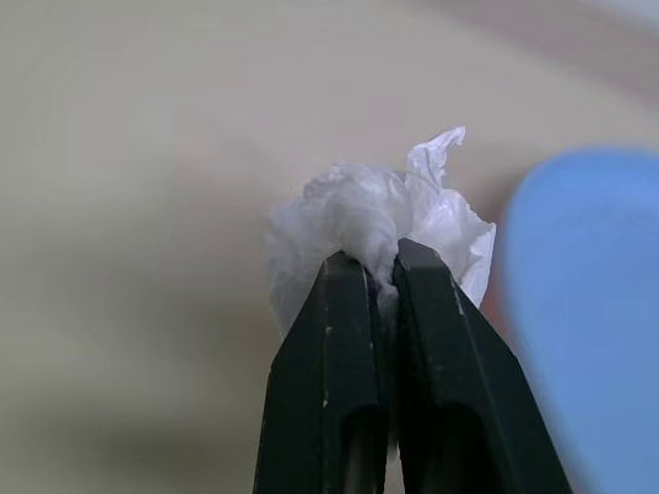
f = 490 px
Q: The point at (281, 282) is how far from the point at (306, 338)? Report lengths in millimetres.
A: 34 mm.
Q: The crumpled white wad near (366, 203) is how far from the point at (484, 269)? Report lengths in millimetres.
A: 34 mm.
Q: The point at (565, 193) is how far from the point at (355, 272)? Report lengths in millimetres.
A: 146 mm.
Q: The point at (382, 241) is how far from the point at (306, 283)? Report lengths in millimetres.
A: 20 mm.
Q: If I'm looking through this camera, how far away is the crumpled white wad near (366, 203)? Report lengths in millimetres.
A: 90 mm.
